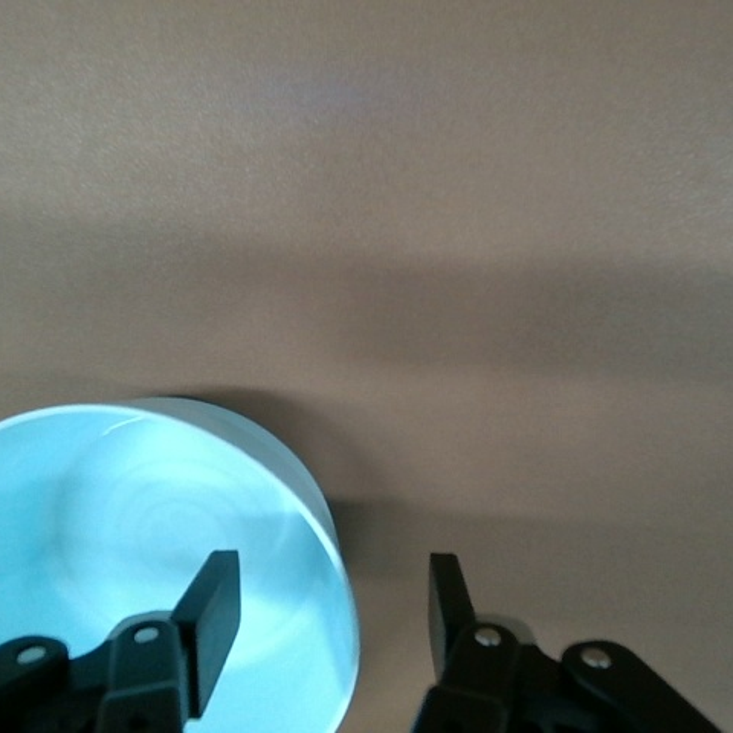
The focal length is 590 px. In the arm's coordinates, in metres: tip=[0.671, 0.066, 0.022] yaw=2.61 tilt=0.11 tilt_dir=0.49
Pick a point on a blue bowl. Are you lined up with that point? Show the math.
Blue bowl: pixel (83, 535)
Where the gripper would land: (339, 576)
Gap right in the image ~ -0.083 m
Gap up in the image ~ 0.003 m
Image right, in the arm's axes = (cos(yaw), sin(yaw)) = (cos(2.61), sin(2.61)) = (-0.862, 0.507)
Image up, in the arm's axes = (-sin(yaw), cos(yaw)) = (-0.507, -0.862)
Move = gap right * image right + gap up * image up = -0.083 * (-0.862, 0.507) + 0.003 * (-0.507, -0.862) = (0.070, -0.045) m
Target = tip + move = (0.671, 0.066) + (0.070, -0.045) = (0.741, 0.021) m
Distance to move = sqrt(0.070**2 + (-0.045)**2) = 0.083 m
Lined up (within 0.02 m)? 0.083 >= 0.02, so no
